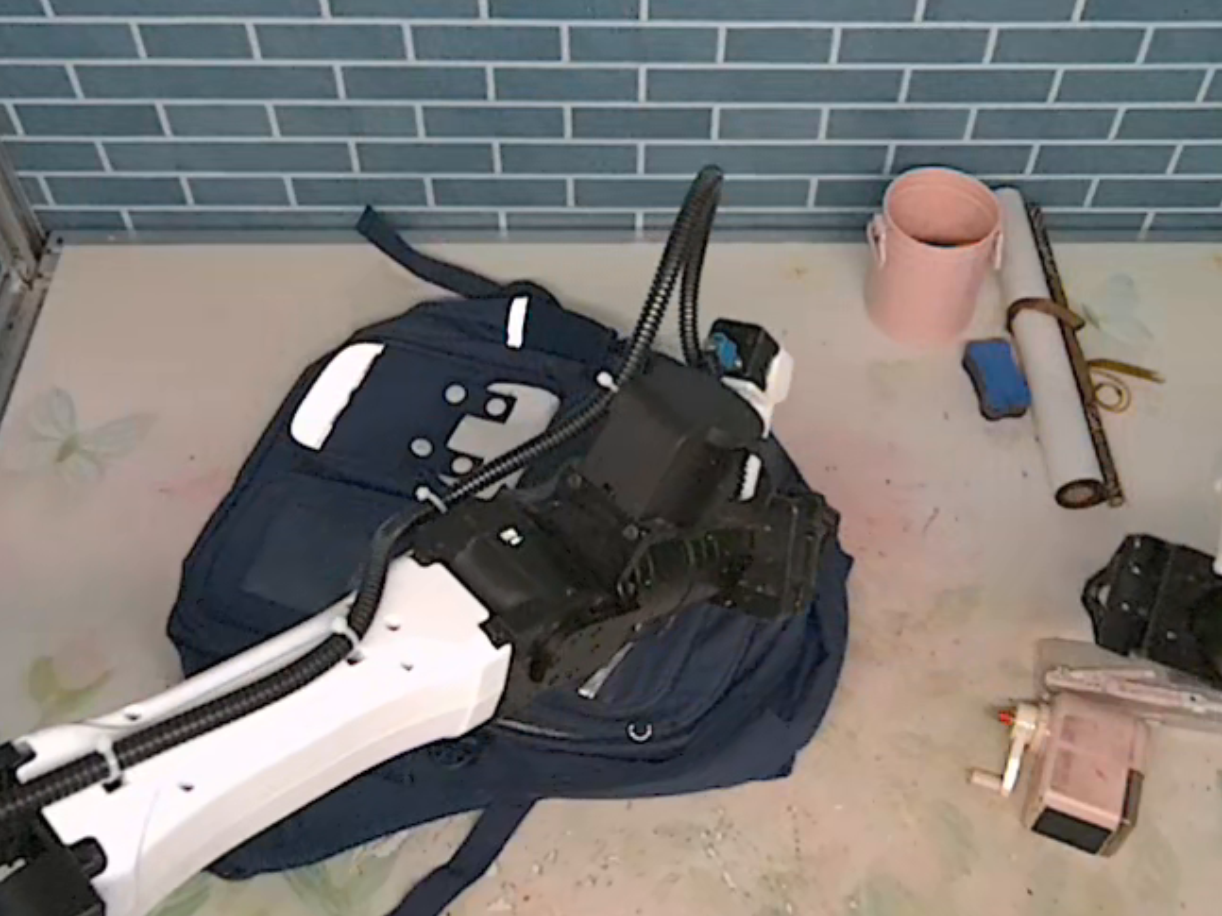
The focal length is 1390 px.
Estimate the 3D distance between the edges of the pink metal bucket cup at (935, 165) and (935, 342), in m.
0.148
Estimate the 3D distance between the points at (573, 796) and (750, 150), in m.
0.576
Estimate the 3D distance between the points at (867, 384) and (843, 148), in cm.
21.2
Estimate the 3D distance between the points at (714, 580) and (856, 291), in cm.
56.7
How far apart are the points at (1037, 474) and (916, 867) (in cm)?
32.9
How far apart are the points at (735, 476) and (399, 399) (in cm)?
48.2
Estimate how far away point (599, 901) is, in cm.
87.1
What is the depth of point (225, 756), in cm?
47.7
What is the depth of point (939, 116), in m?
1.164
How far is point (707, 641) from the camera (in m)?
0.906
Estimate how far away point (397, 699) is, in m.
0.520
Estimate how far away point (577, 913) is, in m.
0.866
